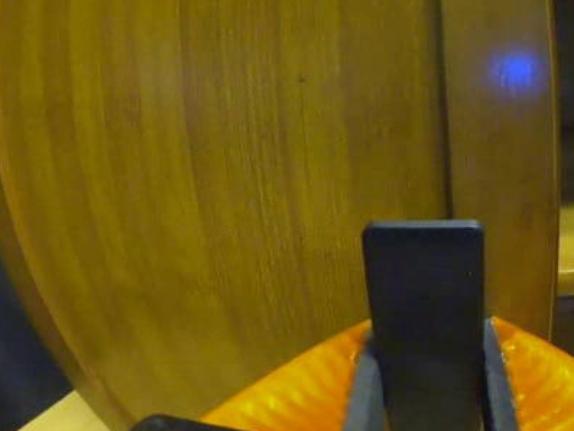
Please compare the surface at (x=469, y=33) and the surface at (x=398, y=133) and say which is nearer to the camera.
the surface at (x=469, y=33)
How far is the surface at (x=474, y=203) from where the picture was taken in cm? A rough figure will do.
~14 centimetres
Distance of the surface at (x=207, y=48) from the lens in cm? A rough figure will do.
~15 centimetres
